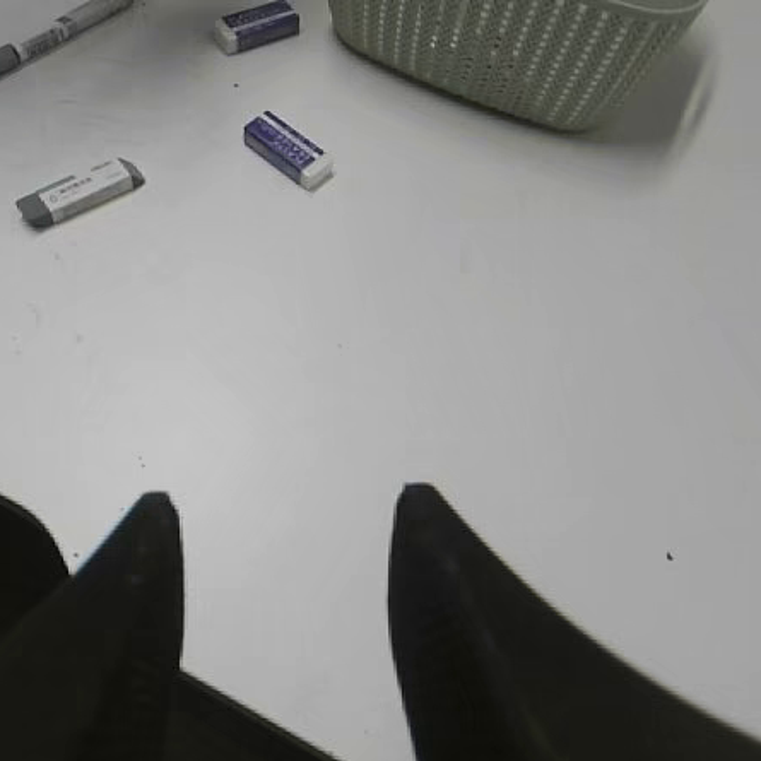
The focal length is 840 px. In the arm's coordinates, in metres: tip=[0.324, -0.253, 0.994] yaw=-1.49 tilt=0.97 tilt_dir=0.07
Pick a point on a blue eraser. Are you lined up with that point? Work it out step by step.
Blue eraser: pixel (288, 149)
Where the gripper would land if lowered vertically: (265, 753)
Error right in the image ≈ 0.009 m
Error up in the image ≈ 0.289 m
Image right, in the arm's axes = (cos(yaw), sin(yaw)) = (cos(-1.49), sin(-1.49)) = (0.081, -0.997)
Image up, in the arm's axes = (-sin(yaw), cos(yaw)) = (0.997, 0.081)
Move = error right × image right + error up × image up = 0.009 × (0.081, -0.997) + 0.289 × (0.997, 0.081) = (0.289, 0.014) m
New position = tip + move = (0.324, -0.253) + (0.289, 0.014) = (0.613, -0.239) m
Length of the move = √(0.289² + 0.014²) = 0.289 m
Lined up (within 0.02 m)? 0.289 ≥ 0.02, so no
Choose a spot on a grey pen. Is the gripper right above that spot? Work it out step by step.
Grey pen: pixel (24, 52)
Where the gripper would land if lowered vertically: (265, 753)
Error right in the image ≈ -0.136 m
Error up in the image ≈ 0.356 m
Image right, in the arm's axes = (cos(yaw), sin(yaw)) = (cos(-1.49), sin(-1.49)) = (0.081, -0.997)
Image up, in the arm's axes = (-sin(yaw), cos(yaw)) = (0.997, 0.081)
Move = error right × image right + error up × image up = -0.136 × (0.081, -0.997) + 0.356 × (0.997, 0.081) = (0.344, 0.164) m
New position = tip + move = (0.324, -0.253) + (0.344, 0.164) = (0.668, -0.089) m
Length of the move = √(0.344² + 0.164²) = 0.381 m
Lined up (within 0.02 m)? 0.381 ≥ 0.02, so no
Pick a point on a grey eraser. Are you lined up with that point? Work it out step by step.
Grey eraser: pixel (77, 192)
Where the gripper would land if lowered vertically: (265, 753)
Error right in the image ≈ -0.094 m
Error up in the image ≈ 0.252 m
Image right, in the arm's axes = (cos(yaw), sin(yaw)) = (cos(-1.49), sin(-1.49)) = (0.081, -0.997)
Image up, in the arm's axes = (-sin(yaw), cos(yaw)) = (0.997, 0.081)
Move = error right × image right + error up × image up = -0.094 × (0.081, -0.997) + 0.252 × (0.997, 0.081) = (0.244, 0.114) m
New position = tip + move = (0.324, -0.253) + (0.244, 0.114) = (0.568, -0.139) m
Length of the move = √(0.244² + 0.114²) = 0.269 m
Lined up (within 0.02 m)? 0.269 ≥ 0.02, so no
